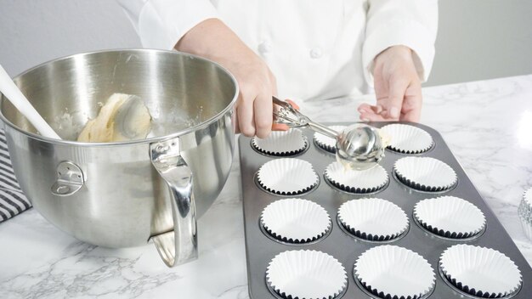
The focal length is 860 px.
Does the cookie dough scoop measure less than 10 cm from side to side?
yes
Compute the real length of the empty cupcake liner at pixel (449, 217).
~7 cm
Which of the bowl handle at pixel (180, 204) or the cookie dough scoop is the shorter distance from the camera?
the bowl handle
